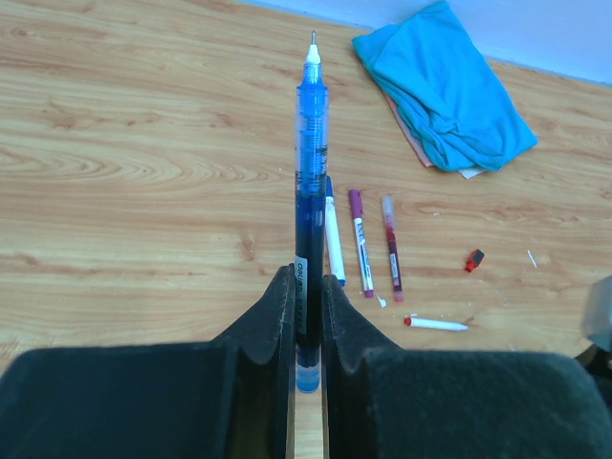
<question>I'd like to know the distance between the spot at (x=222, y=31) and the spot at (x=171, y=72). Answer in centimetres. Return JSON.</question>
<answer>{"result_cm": 11.6}</answer>
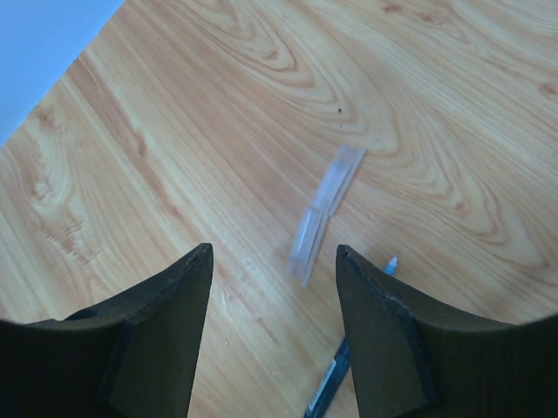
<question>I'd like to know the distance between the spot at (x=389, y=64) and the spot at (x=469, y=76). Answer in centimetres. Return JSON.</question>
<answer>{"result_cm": 4.4}</answer>
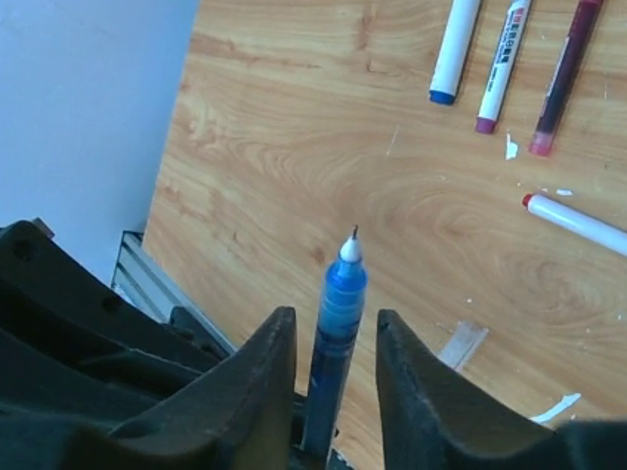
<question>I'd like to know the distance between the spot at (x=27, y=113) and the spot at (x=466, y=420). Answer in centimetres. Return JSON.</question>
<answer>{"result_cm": 70.1}</answer>
